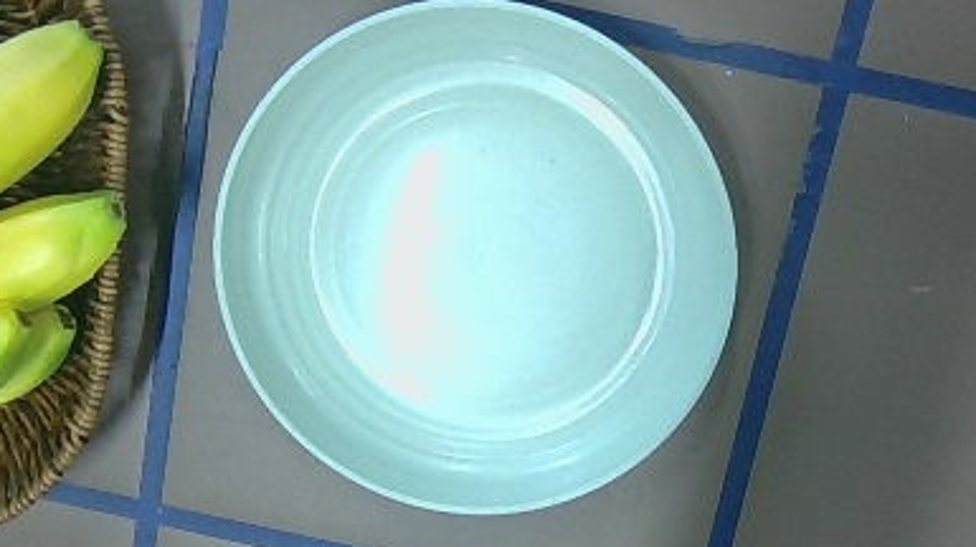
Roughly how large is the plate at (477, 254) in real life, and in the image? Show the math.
Real size ≈ 19.6 cm
Opposite edges: (288, 70), (660, 441)
Size in the image = √((660 − 288)² + (441 − 70)²) = 525 px
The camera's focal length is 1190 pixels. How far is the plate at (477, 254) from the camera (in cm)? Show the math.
Distance = focal length × real size / size in the image = 1190 × 19.6 / 525 = 44.4 cm
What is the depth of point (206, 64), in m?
0.458
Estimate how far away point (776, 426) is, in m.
0.476
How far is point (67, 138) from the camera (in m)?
0.420
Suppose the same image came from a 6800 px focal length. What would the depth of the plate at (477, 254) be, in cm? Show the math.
Distance = focal length × real size / size in the image = 6800 × 19.6 / 525 = 253.9 cm
